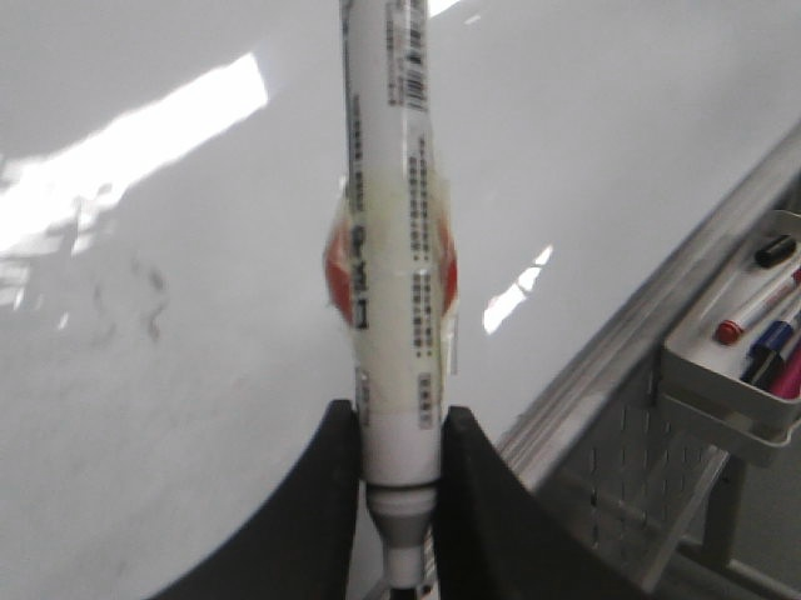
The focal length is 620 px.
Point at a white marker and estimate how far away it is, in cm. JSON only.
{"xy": [402, 269], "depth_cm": 10.7}
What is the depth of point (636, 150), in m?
0.274
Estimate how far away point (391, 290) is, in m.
0.107
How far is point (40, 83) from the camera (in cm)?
18.0
